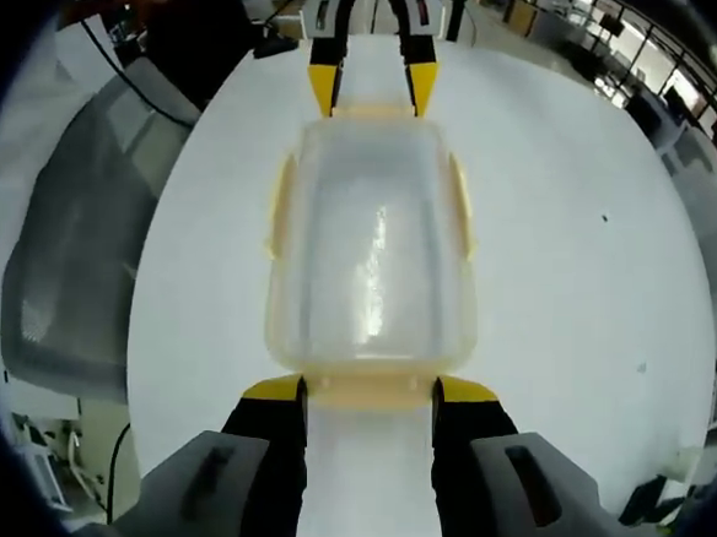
Is it point (x=543, y=292) or point (x=172, y=124) that's closer to the camera? Answer: Point (x=543, y=292).
Work out how far point (x=197, y=259) is from the camera's viewpoint. Answer: 8.7in.
Check if point (x=456, y=54) is closer to camera than point (x=194, y=418). Answer: No.
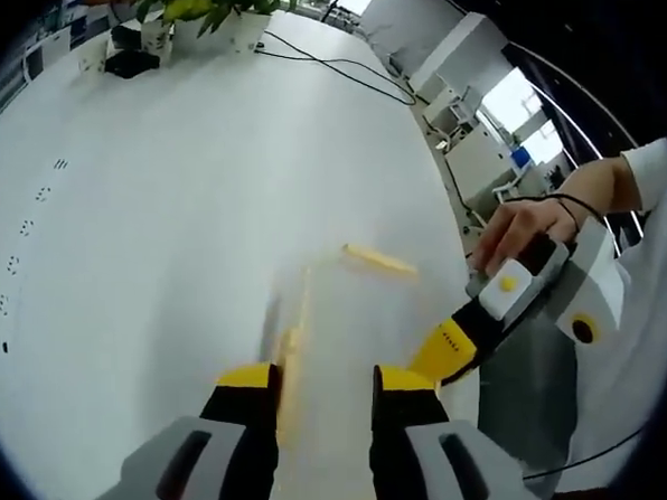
Is it point (x=491, y=204) or point (x=357, y=103) that's closer to the camera? Answer: Point (x=357, y=103).
Work out how far point (x=496, y=173) is from the camera's viewpoint. Answer: 72.1in.
Check if point (x=517, y=310) is closer to camera than point (x=425, y=299). Answer: Yes.
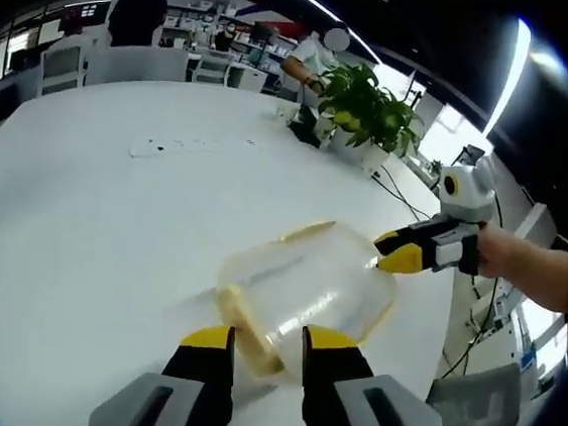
Is it point (x=101, y=318) or point (x=239, y=147) that's closer to the camera? Answer: Point (x=101, y=318).
Work out how far point (x=253, y=352) is from the camera's viewpoint. Answer: 4.2in.
Check if point (x=434, y=335) is closer to camera than point (x=235, y=72). Answer: Yes.
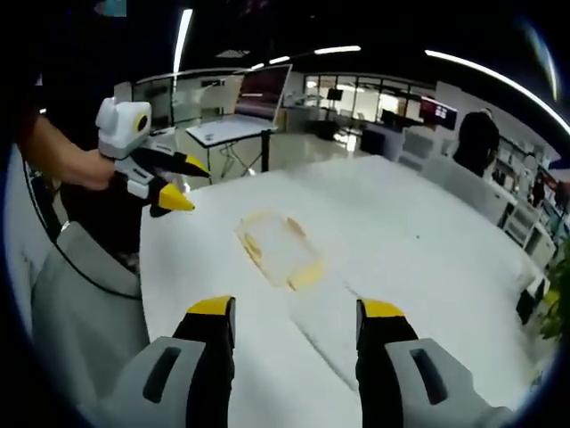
Is it point (x=338, y=136) or point (x=252, y=206) that's closer to the camera? Answer: Point (x=252, y=206).
Work out how far point (x=274, y=54) is from the camera's viewpoint. Answer: 154.5in.
Check if point (x=174, y=274) is closer to camera than point (x=397, y=95). Answer: Yes.
